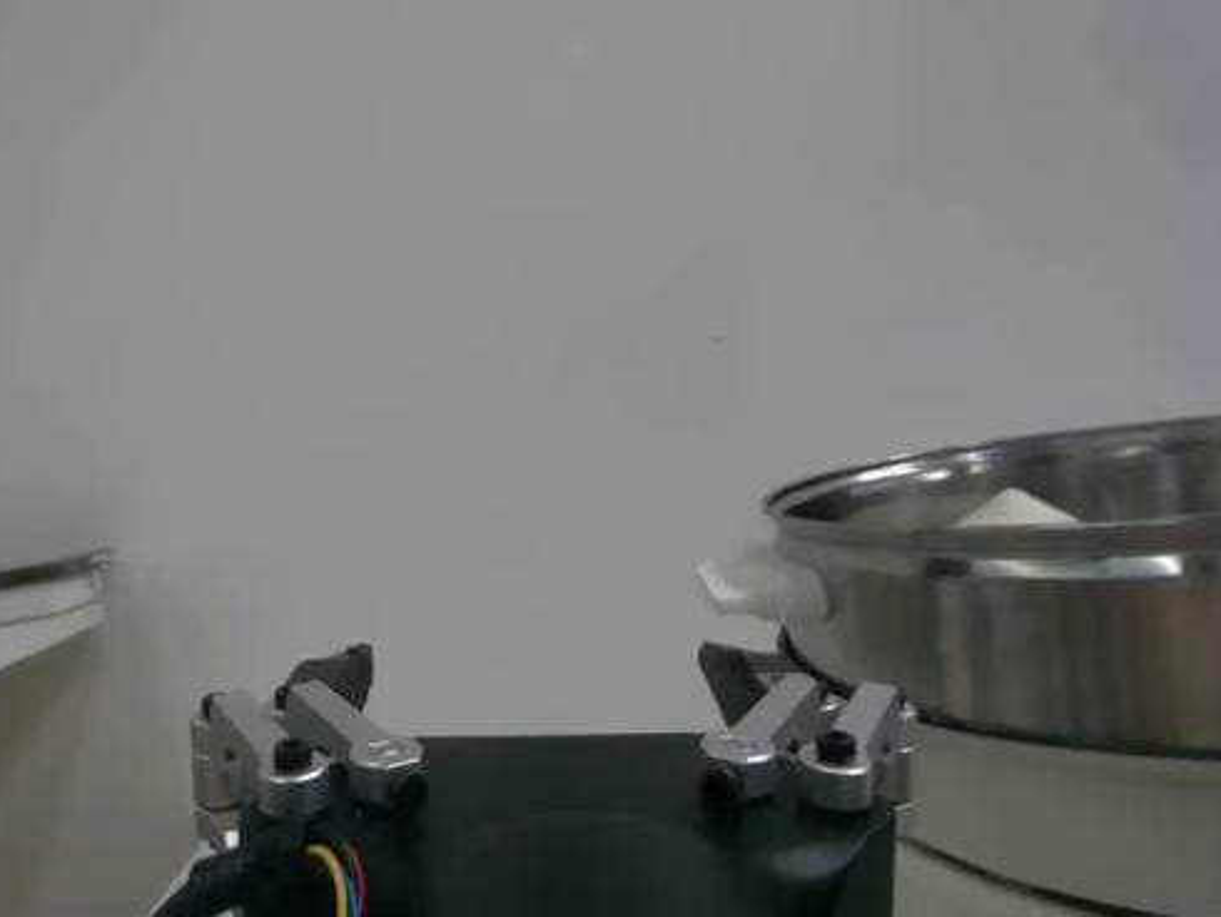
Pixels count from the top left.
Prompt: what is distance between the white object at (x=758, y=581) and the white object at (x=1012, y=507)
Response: I'd say 16 centimeters.

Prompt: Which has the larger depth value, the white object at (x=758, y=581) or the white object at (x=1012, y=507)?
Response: It's the white object at (x=1012, y=507).

